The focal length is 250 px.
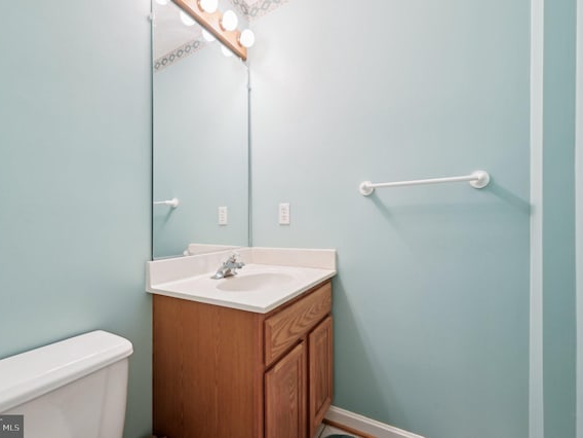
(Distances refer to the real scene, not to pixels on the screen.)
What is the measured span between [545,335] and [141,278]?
4.80ft

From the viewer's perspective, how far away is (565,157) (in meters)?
0.81

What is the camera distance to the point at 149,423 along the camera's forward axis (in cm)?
100

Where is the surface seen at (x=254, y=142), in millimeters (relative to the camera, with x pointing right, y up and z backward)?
(-244, 483, -1579)

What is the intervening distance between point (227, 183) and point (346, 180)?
0.69 metres

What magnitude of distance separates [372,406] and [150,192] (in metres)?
1.45

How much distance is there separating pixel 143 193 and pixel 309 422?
46.2 inches

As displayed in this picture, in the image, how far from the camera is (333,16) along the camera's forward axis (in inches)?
53.0

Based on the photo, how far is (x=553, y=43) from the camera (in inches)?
32.3

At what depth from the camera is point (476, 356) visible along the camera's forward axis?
109 cm

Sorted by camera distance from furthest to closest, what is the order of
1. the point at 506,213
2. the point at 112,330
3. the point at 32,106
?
the point at 506,213
the point at 112,330
the point at 32,106

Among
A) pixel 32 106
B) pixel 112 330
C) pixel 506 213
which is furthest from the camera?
pixel 506 213

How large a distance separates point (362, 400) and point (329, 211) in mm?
970

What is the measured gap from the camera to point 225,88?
4.83 feet

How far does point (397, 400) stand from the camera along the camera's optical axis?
3.99ft

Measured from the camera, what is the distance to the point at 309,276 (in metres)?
1.23

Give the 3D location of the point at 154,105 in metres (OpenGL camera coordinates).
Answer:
(-0.58, 0.47, -1.03)

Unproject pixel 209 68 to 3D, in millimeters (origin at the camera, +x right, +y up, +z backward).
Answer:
(-458, 833, -1372)

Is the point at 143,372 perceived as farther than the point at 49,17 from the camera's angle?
Yes

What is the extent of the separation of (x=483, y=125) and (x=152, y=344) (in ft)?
5.39

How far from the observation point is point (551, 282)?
0.85 m

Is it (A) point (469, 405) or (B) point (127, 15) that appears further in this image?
(A) point (469, 405)

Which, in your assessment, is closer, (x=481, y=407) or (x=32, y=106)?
(x=32, y=106)
